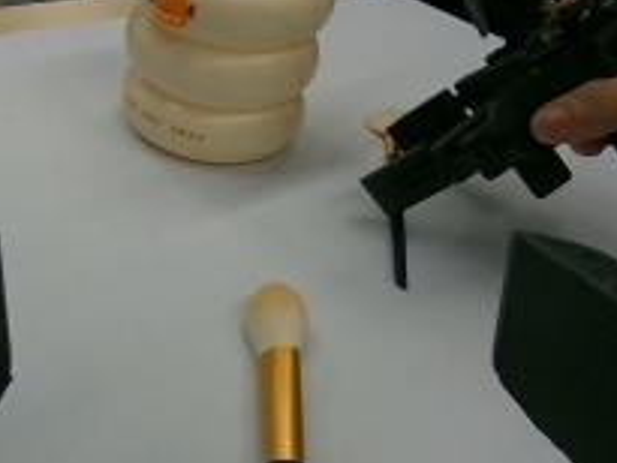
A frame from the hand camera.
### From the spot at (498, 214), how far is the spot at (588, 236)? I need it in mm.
approximately 49 millimetres

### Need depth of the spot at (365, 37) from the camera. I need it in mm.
approximately 549 millimetres

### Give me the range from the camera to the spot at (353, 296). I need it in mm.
approximately 292 millimetres

